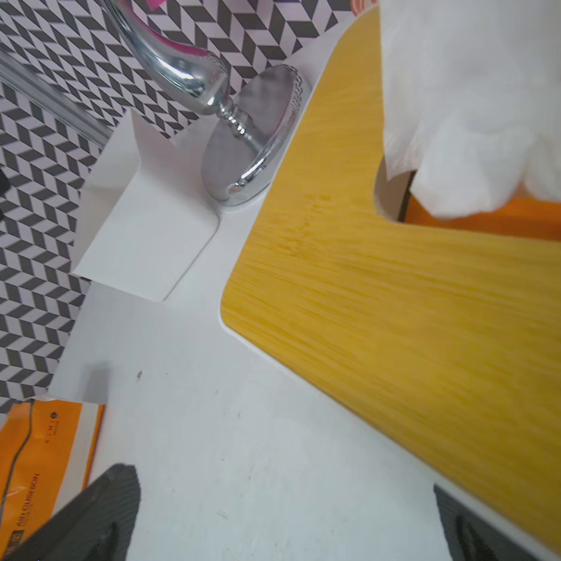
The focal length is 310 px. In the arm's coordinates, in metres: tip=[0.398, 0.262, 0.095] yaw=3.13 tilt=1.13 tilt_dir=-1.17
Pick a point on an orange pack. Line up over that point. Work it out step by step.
Orange pack: at (43, 447)
Spot straight below the gripper: (382, 476)
Gap right in the picture ~ -0.336 m
Gap up in the picture ~ 0.023 m
Picture right, in the arm's axes = (cos(yaw), sin(yaw)) = (cos(3.13), sin(3.13)) = (-1.000, 0.012)
Picture up, in the arm's axes = (-sin(yaw), cos(yaw)) = (-0.012, -1.000)
Move = gap right * picture right + gap up * picture up = -0.336 * (-1.000, 0.012) + 0.023 * (-0.012, -1.000) = (0.336, -0.027) m
Target = tip + move = (0.398, 0.262) + (0.336, -0.027) = (0.734, 0.235) m
Length of the move = sqrt(0.336**2 + (-0.027)**2) = 0.337 m
Already lined up (within 0.02 m)? 0.337 >= 0.02, so no
